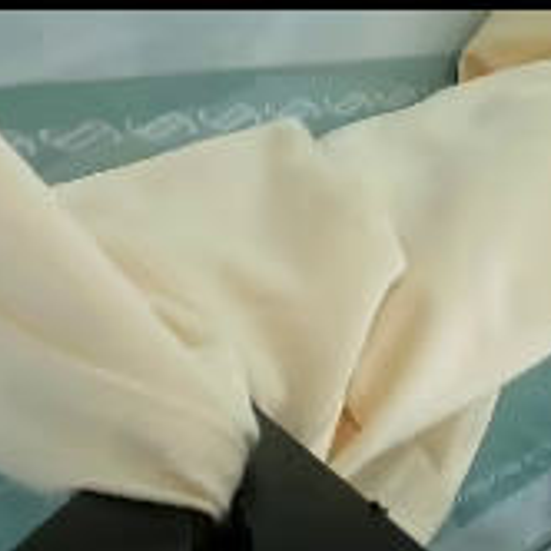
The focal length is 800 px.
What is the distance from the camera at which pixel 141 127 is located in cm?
31.1

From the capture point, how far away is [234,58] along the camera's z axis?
338 mm

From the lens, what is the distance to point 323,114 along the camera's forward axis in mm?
374

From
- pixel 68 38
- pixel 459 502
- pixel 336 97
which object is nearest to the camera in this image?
pixel 68 38

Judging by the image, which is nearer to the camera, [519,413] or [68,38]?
[68,38]

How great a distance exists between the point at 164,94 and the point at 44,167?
0.196ft

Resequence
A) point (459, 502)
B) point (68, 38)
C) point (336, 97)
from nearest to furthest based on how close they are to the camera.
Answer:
point (68, 38)
point (336, 97)
point (459, 502)

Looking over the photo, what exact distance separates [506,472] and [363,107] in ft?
0.869

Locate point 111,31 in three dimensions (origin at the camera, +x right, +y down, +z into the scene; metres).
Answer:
(-0.062, -0.092, 0.299)

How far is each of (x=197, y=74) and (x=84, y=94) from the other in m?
0.053

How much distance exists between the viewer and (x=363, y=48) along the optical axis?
1.273ft

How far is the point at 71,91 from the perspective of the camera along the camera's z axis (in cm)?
29.0

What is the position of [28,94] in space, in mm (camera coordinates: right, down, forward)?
(-87, -64, 280)

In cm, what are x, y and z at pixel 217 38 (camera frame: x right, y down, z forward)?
(-2.4, -9.8, 33.1)

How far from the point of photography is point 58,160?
0.289 metres

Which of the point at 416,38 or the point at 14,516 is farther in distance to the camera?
the point at 416,38

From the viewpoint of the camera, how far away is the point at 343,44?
379mm

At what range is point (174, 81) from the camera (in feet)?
1.048

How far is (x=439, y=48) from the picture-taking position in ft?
1.393

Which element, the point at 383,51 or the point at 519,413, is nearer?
the point at 383,51

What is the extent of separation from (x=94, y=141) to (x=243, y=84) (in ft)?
0.251

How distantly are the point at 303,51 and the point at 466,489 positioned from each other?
28.3cm

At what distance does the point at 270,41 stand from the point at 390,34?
78mm
